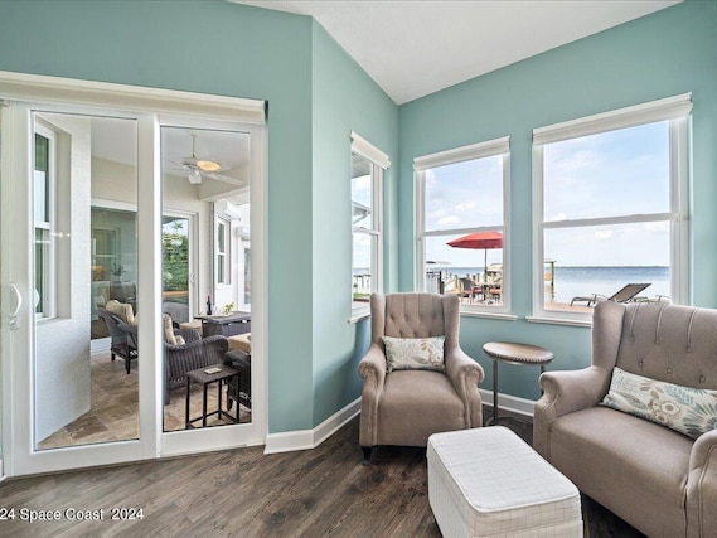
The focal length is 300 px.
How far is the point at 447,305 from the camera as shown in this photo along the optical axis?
8.11ft

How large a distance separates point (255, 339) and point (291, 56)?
2.00m

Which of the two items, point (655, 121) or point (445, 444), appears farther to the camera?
point (655, 121)

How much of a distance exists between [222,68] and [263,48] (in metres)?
0.32

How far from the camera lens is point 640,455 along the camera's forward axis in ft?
4.08

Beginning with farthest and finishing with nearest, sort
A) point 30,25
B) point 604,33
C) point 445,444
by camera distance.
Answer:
point 604,33
point 30,25
point 445,444

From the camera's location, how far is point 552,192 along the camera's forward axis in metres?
2.46

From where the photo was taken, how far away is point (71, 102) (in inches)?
73.5

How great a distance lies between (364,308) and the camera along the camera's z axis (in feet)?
9.49

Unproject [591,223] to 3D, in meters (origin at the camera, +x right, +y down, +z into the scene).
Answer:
(1.83, -0.36, 2.28)

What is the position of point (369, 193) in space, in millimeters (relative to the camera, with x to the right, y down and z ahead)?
(127, -773, 3087)

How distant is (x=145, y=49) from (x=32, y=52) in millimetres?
578

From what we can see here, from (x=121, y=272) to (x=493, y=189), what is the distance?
299 cm

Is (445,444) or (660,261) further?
(660,261)

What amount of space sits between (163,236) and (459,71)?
279cm

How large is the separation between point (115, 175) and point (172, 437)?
1.74m

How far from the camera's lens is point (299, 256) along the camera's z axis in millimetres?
2145

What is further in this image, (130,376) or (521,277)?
(521,277)

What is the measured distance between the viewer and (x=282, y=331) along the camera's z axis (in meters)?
2.13

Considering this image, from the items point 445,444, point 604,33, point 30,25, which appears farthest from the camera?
point 604,33

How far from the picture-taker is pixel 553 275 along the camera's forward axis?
2.45 meters

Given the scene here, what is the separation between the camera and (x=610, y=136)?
223 centimetres

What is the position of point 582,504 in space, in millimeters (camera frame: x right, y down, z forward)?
(1175, 1229, 1526)
